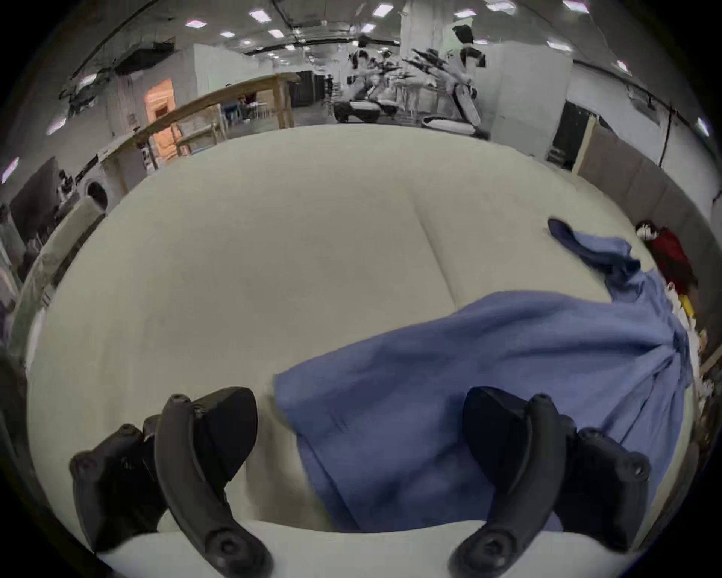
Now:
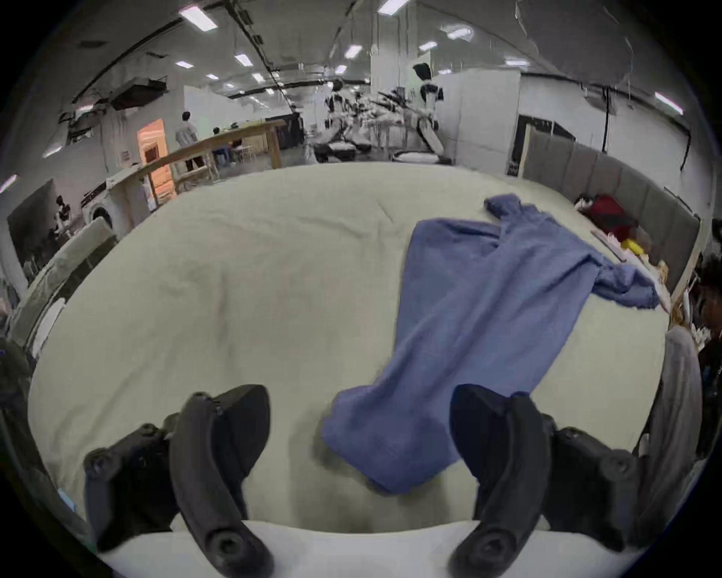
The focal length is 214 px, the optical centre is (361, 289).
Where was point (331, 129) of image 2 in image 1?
[353, 86]
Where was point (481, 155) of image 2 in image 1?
[520, 135]
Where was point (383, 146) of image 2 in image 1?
[411, 109]
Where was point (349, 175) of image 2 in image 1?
[365, 146]
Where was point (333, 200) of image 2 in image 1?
[320, 211]
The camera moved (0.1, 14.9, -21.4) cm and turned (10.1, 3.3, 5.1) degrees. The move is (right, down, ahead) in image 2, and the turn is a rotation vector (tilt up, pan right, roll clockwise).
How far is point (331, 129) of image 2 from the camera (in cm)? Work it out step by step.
Match in image 1: (353, 86)
Lens distortion: too large to triangulate
Depth by eye: about 289.6 cm
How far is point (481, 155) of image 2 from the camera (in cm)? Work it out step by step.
Match in image 1: (520, 135)
Lens distortion: too large to triangulate
Depth by eye: about 233.0 cm
